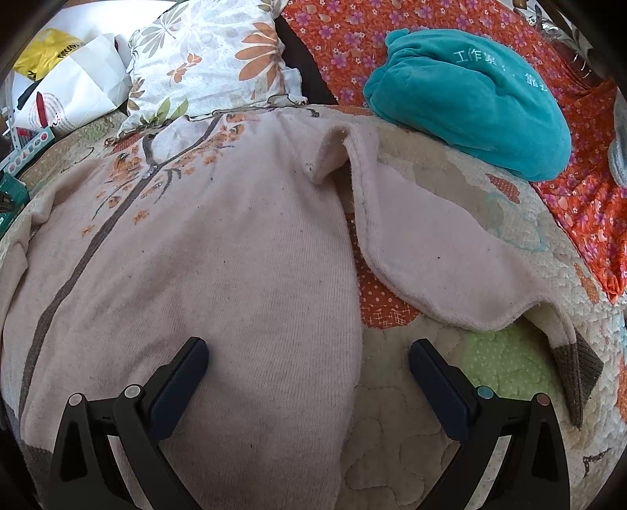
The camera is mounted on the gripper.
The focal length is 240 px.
Q: how far between the quilted bed cover at pixel column 396, row 451 and the point at column 472, row 227
Give it in centimeters. Answer in JSON.
A: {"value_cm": 16.6}
Q: What's the distance from my viewpoint to the quilted bed cover at pixel column 396, row 451 (centimeters)? Answer in JSON.
A: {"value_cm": 7.3}
Q: the depth at the point at column 138, row 97 (centimeters)? Answer in JSON.
A: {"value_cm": 33.4}
Q: Is the point at column 172, row 424 nearer the camera than the point at column 243, row 258, or is it the reverse? Answer in JSON.
A: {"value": "point at column 172, row 424"}
